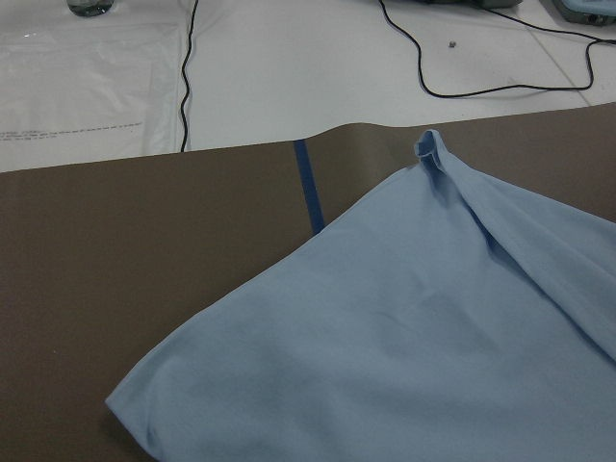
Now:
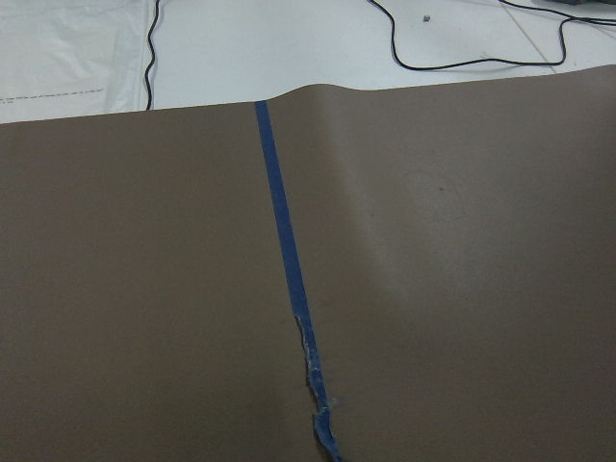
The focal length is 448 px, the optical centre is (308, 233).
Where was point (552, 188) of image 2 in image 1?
[590, 225]
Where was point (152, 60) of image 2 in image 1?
[187, 93]
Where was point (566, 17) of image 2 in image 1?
[592, 40]
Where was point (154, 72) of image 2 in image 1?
[189, 105]
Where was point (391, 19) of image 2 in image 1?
[417, 46]
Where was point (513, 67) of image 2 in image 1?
[541, 93]
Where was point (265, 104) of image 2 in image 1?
[303, 143]
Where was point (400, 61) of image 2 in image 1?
[428, 88]
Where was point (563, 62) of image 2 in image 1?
[591, 86]
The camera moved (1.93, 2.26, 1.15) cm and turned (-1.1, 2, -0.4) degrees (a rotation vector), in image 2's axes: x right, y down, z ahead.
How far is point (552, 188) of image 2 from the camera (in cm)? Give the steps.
In image 1: (590, 225)
Lens distortion: small
Corrected for the turn = (590, 225) rotated by (1.1, -2, 0.4) degrees = (569, 219)
Parallax in y = 219 - 188 = 31 px
Pixels from centre = 219 - 233 = -14 px
Depth = (focal length * move down - pixels from centre * move ahead) / parallax = (448 * 2.26 - (-14) * 1.15) / 31 = (1012.48 - (-16.1)) / 31 = 1028.58 / 31 = 33.2 cm
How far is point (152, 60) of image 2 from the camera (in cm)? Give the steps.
In image 1: (187, 93)
Lens distortion: small
Corrected for the turn = (187, 93) rotated by (1.1, -2, 0.4) degrees = (170, 81)
Parallax in y = 81 - 60 = 21 px
Pixels from centre = 81 - 233 = -152 px
Depth = (focal length * move down - pixels from centre * move ahead) / parallax = (448 * 2.26 - (-152) * 1.15) / 21 = (1012.48 - (-174.8)) / 21 = 1187.28 / 21 = 56.5 cm
